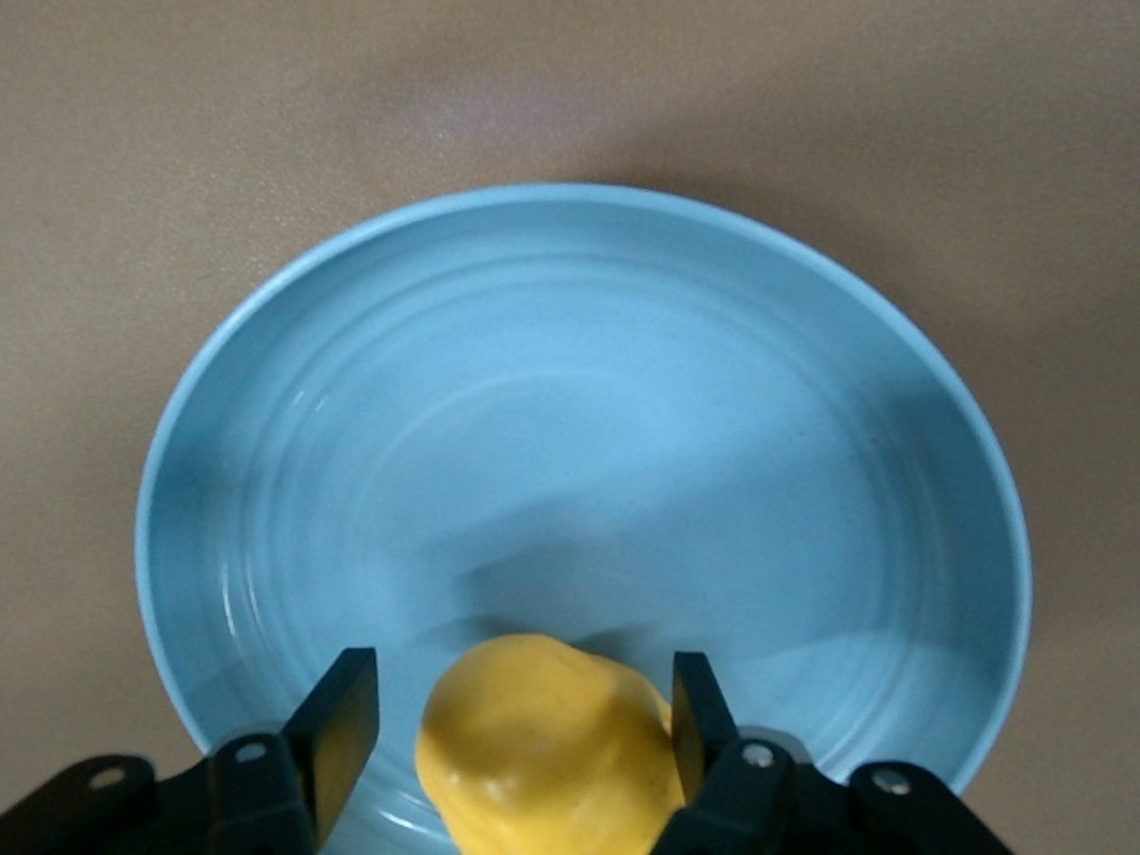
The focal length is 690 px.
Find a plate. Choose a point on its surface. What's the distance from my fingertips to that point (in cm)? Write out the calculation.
Where the fingertips would meet: pixel (529, 681), depth ≈ 16.4 cm
Plate: pixel (608, 419), depth ≈ 16.2 cm
Forward = object depth - fingertip depth = 16.2 - 16.4 = -0.2 cm
Right of the fingertips ≈ 1.9 cm
Down from the fingertips ≈ -6.2 cm
Straight-line distance = √(forward² + right² + down²) = √((-0.2)² + 1.9² + (-6.2)²) = 6.5 cm
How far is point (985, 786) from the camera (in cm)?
19.1
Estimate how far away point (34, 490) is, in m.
0.19
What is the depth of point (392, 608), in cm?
18.3
